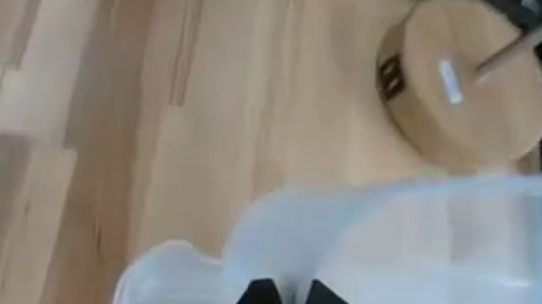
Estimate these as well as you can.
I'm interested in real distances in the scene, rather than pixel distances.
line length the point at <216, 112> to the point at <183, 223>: 0.079 m
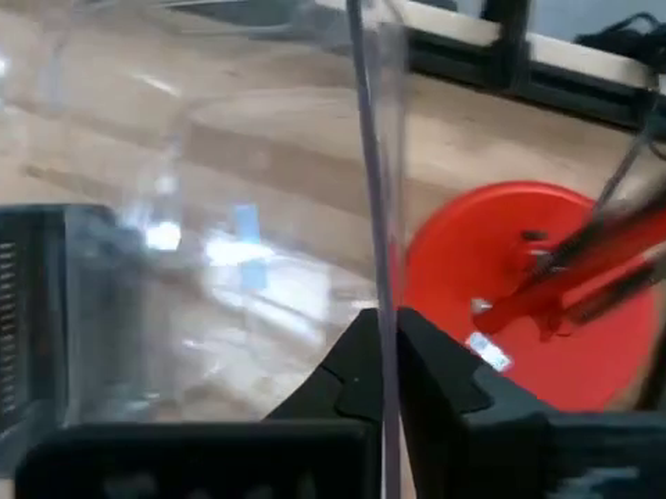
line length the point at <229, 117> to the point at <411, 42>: 0.127 m
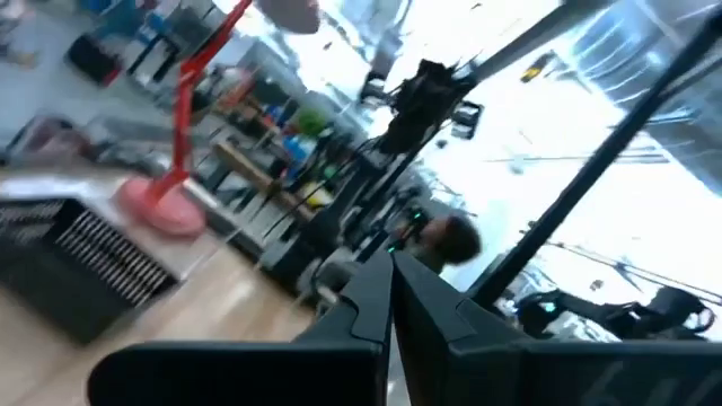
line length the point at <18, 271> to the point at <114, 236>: 0.096 m
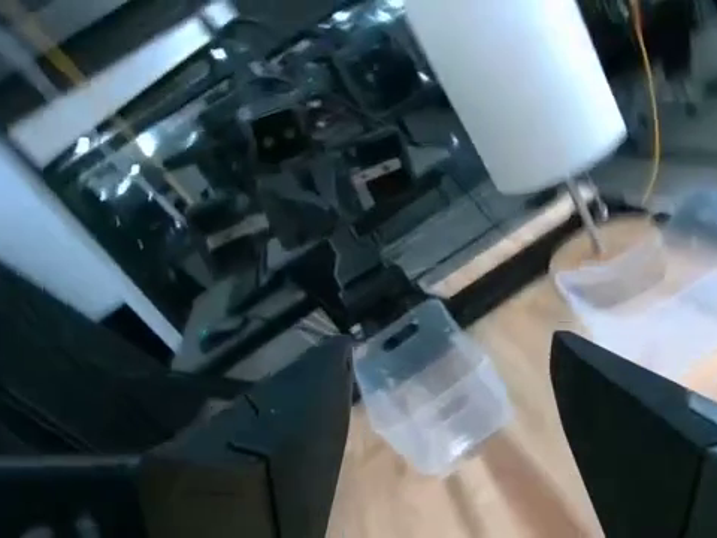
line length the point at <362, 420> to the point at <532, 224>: 0.444 m
